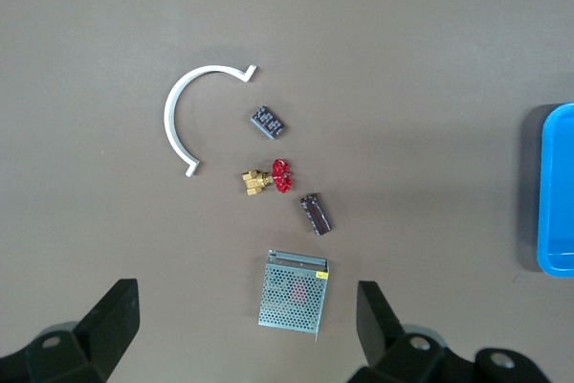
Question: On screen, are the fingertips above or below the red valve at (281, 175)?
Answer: below

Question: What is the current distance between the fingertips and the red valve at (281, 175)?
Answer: 39.5 cm

